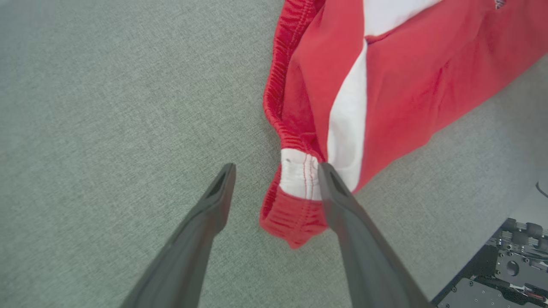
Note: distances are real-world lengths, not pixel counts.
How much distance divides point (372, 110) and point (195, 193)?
130 mm

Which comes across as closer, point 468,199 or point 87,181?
point 87,181

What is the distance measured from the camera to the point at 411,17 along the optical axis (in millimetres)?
142

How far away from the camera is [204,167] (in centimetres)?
14.2

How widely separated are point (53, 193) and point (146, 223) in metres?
0.070

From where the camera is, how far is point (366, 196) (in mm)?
149

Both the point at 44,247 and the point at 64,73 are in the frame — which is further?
the point at 64,73

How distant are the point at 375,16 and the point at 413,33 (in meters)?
0.030

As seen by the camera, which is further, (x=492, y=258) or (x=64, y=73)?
(x=492, y=258)

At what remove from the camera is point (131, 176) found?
13.9cm

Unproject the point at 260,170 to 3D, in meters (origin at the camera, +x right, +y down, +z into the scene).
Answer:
(-0.009, 0.005, 0.144)

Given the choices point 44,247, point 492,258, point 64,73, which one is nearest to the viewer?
point 44,247

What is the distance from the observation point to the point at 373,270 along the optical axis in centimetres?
5.9

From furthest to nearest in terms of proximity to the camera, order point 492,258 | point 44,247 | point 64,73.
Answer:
point 492,258 → point 64,73 → point 44,247

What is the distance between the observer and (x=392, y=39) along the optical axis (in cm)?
13.4

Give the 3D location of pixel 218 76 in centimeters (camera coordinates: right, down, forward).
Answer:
(-4.1, -6.5, 15.5)

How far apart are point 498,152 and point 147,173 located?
10.95 inches

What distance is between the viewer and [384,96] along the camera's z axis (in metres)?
0.141

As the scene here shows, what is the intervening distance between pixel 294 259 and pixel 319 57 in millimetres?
126

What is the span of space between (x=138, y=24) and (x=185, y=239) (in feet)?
0.628

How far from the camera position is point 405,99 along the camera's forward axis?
151 mm

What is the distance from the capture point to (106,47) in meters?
0.161

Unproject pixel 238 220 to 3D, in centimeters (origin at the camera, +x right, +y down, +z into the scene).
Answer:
(-2.3, 3.8, 13.8)
